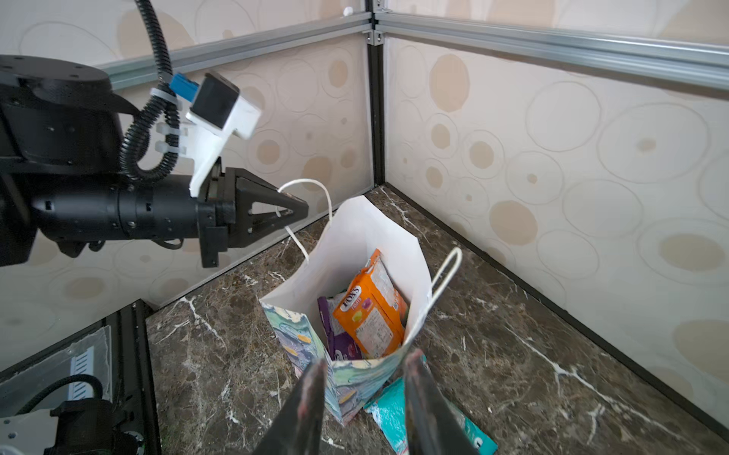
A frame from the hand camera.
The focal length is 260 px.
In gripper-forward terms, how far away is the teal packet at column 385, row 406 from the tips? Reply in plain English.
Approximately 7.0 in.
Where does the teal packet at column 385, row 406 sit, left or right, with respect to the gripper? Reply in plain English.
Right, as far as I can tell.
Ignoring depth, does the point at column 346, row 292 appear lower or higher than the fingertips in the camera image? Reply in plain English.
In the camera image, the point at column 346, row 292 appears higher than the fingertips.
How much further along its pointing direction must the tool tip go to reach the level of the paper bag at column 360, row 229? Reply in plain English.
12.2 in ahead.
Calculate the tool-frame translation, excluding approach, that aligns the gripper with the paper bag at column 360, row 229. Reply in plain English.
The gripper should go 0.3 in to the left and 4.1 in down.
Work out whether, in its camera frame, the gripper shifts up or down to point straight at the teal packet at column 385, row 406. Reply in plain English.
The gripper should go down.
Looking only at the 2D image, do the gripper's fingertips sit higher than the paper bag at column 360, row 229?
No.
